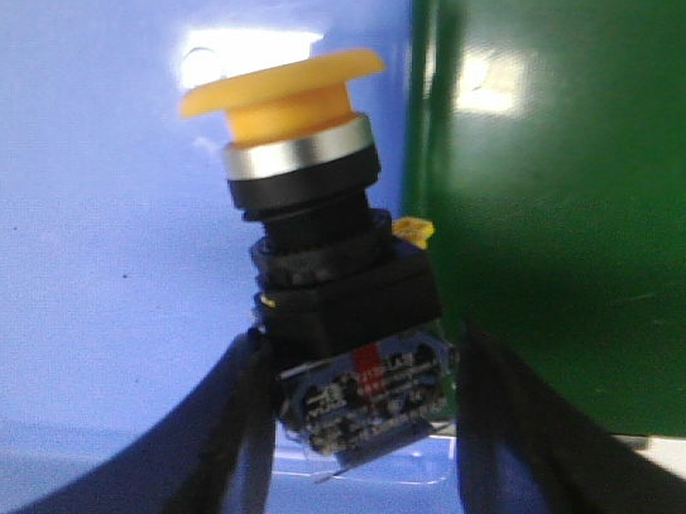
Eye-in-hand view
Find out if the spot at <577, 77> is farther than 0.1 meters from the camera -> Yes
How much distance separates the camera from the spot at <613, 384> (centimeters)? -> 18.0
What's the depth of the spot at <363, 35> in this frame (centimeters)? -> 21.3
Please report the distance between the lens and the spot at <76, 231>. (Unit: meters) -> 0.247
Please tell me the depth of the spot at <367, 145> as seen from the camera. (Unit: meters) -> 0.117
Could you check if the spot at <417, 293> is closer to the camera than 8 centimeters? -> No
